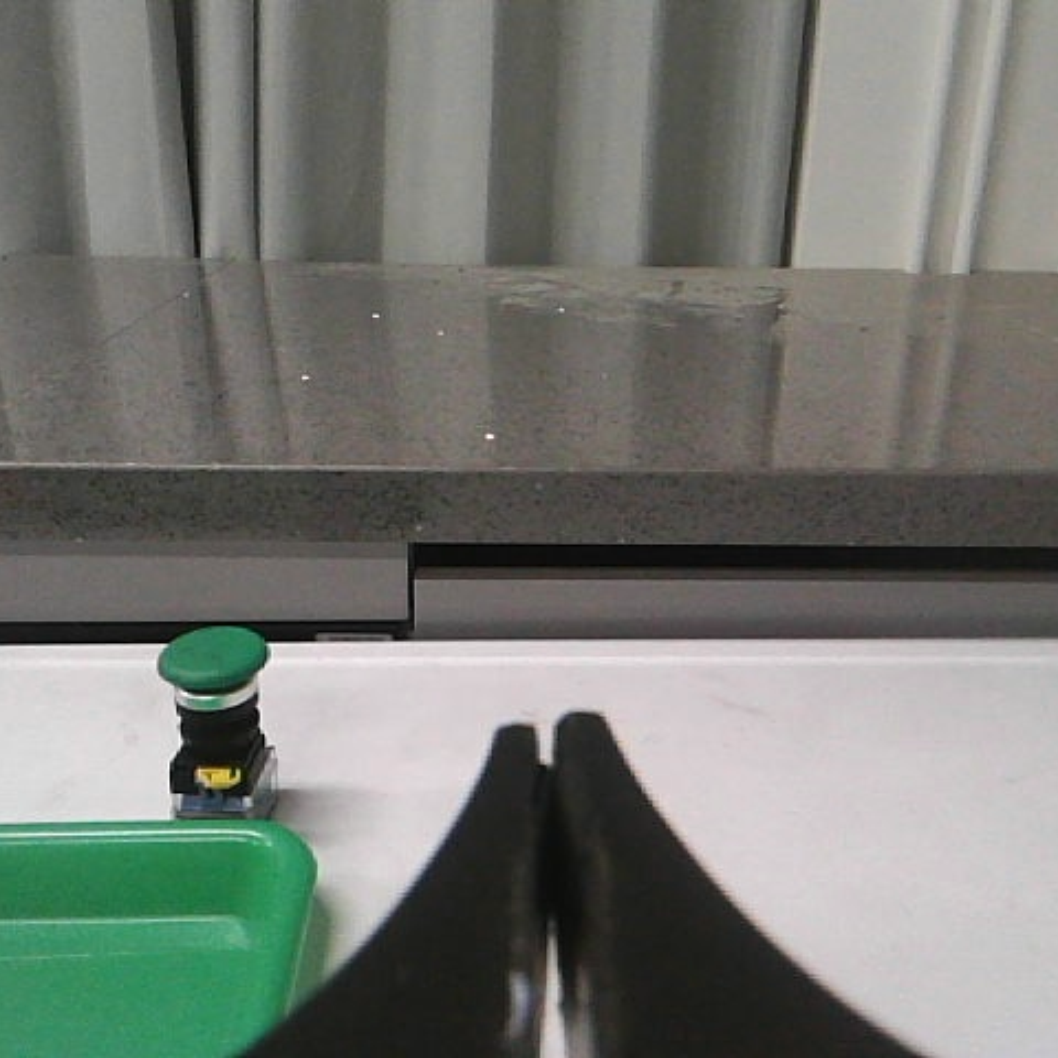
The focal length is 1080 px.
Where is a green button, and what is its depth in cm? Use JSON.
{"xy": [210, 660], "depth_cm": 39.1}
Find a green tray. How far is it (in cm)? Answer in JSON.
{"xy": [65, 937], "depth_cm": 36.9}
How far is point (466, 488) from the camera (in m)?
0.52
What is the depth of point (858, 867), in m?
0.41
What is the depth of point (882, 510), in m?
0.54
